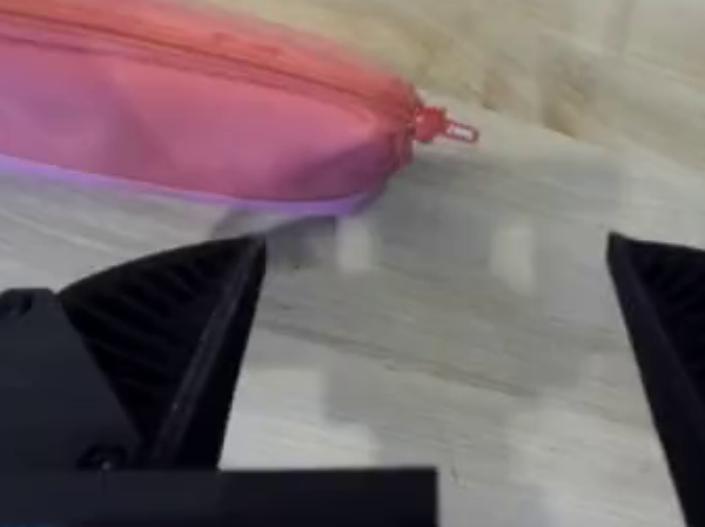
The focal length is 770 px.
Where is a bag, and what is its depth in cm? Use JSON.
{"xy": [61, 80], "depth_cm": 27.5}
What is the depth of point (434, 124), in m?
0.343
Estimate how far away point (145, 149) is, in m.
0.295
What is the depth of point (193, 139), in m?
0.293
